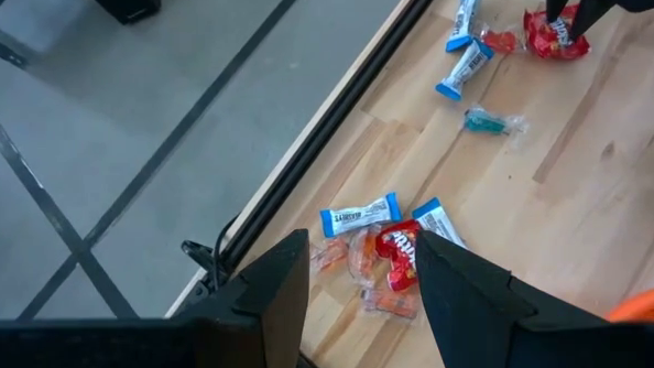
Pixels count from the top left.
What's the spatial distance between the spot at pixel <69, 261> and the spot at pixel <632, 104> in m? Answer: 2.01
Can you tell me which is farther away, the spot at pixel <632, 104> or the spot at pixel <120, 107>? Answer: spot at pixel <120, 107>
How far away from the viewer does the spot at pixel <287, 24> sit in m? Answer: 1.71
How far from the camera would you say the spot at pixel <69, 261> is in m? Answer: 1.63
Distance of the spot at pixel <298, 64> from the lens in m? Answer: 1.60
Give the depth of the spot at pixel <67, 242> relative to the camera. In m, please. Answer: 1.67
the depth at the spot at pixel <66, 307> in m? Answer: 1.55
